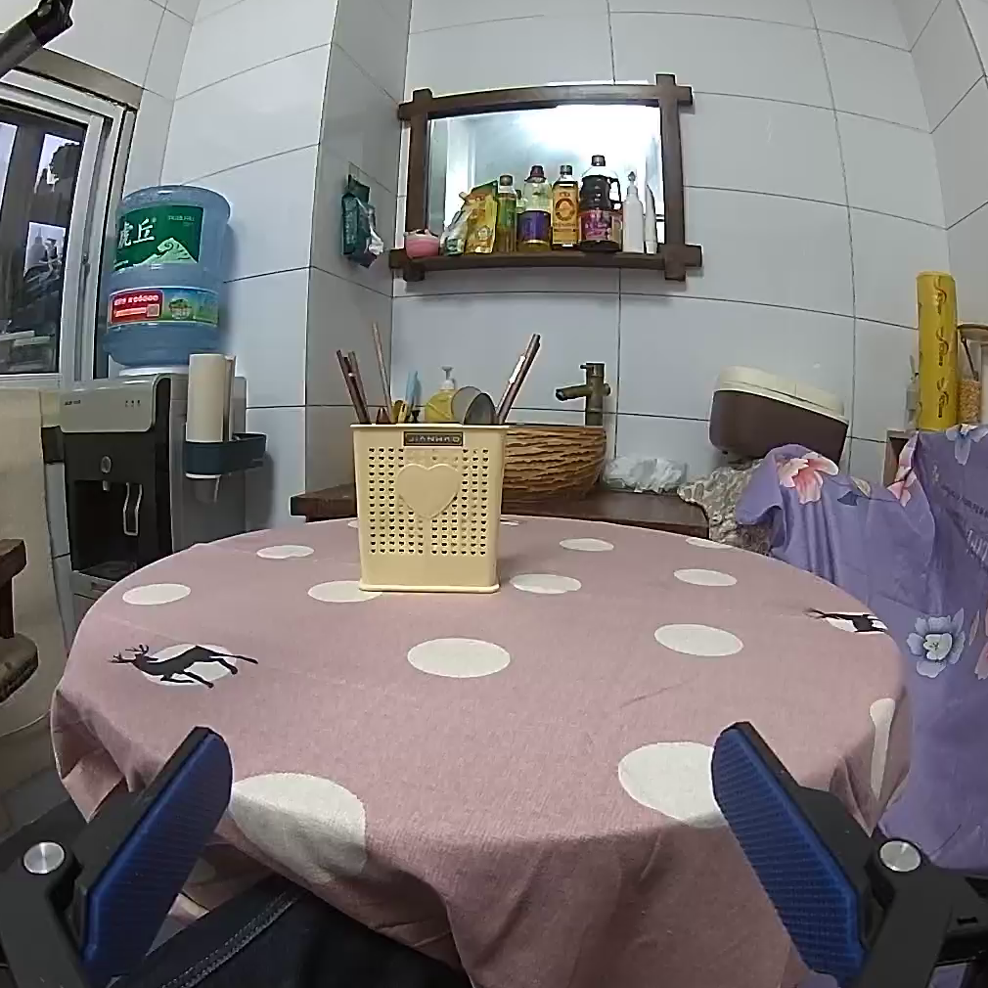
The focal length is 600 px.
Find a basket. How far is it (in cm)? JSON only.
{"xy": [428, 524], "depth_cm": 54.4}
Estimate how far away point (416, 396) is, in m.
1.50
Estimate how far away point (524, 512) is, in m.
1.02
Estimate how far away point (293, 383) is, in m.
1.17
